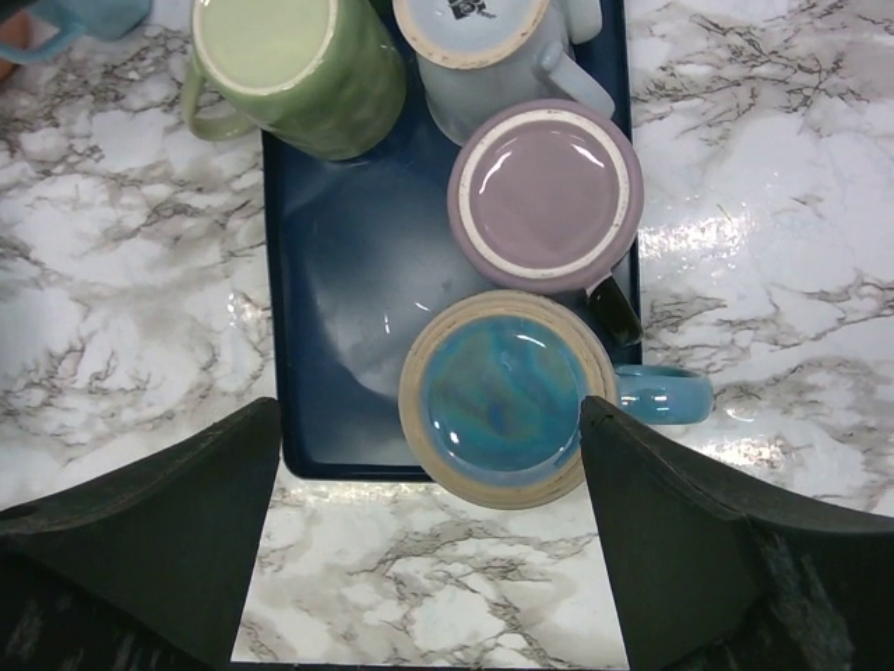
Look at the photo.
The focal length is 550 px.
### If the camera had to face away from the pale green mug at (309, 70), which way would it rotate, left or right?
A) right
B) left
A

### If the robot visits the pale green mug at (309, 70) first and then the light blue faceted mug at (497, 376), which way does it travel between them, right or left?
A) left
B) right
B

